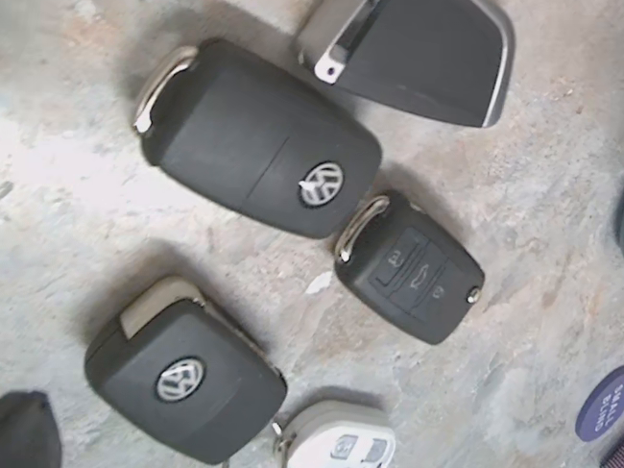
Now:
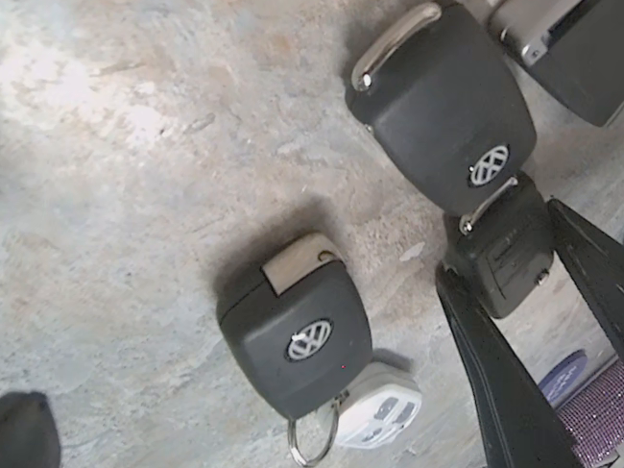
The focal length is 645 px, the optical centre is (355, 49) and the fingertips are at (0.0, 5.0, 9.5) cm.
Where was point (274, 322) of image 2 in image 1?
[129, 365]
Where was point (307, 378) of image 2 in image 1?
[198, 418]
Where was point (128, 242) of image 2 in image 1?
out of view
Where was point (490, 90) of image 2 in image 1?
[279, 112]
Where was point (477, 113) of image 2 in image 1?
[274, 136]
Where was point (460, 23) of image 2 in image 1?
[220, 57]
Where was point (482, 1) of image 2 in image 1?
[276, 32]
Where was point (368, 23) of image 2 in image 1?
[146, 75]
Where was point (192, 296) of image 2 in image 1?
[64, 353]
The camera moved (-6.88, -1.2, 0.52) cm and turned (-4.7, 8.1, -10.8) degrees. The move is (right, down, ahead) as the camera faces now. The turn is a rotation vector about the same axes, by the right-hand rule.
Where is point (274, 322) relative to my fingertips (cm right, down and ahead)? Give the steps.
Match in image 1: (129, 365)
Lens distortion: small
Without the rotation = (129, 365) rotated by (4.7, -8.1, 10.8) degrees = (-23, 263)
Shift in x = -23 − 274 = -297 px
Pixels from centre = -23 − 355 = -378 px
Depth = (focal length × move right − pixels from centre × move ahead) / shift = (645 × (-6.88) − (-378) × 0.52) / (-297) = (-4437.6 − (-196.56)) / (-297) = -4241.04 / (-297) = 14.3 cm
Right of the camera ≈ -1.8 cm
Down from the camera ≈ 5.6 cm
From the fingertips = (right, down, depth) − fingertips = (-1.8, 5.6, 14.3) − (0.0, 5.0, 9.5) = (-1.8, 0.6, 4.8) cm
Is that point where the fingertips would close? no
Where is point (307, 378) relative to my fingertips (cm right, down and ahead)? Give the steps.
Match in image 1: (198, 418)
Lens distortion: small
Without the rotation = (198, 418) rotated by (4.7, -8.1, 10.8) degrees = (43, 324)
Shift in x = 43 − 307 = -264 px
Pixels from centre = 43 − 355 = -312 px
Depth = (focal length × move right − pixels from centre × move ahead) / shift = (645 × (-6.88) − (-312) × 0.52) / (-264) = (-4437.6 − (-162.24)) / (-264) = -4275.36 / (-264) = 16.2 cm
Right of the camera ≈ -1.2 cm
Down from the camera ≈ 7.7 cm
From the fingertips = (right, down, depth) − fingertips = (-1.2, 7.7, 16.2) − (0.0, 5.0, 9.5) = (-1.2, 2.7, 6.7) cm
Is that point where the fingertips would close? no
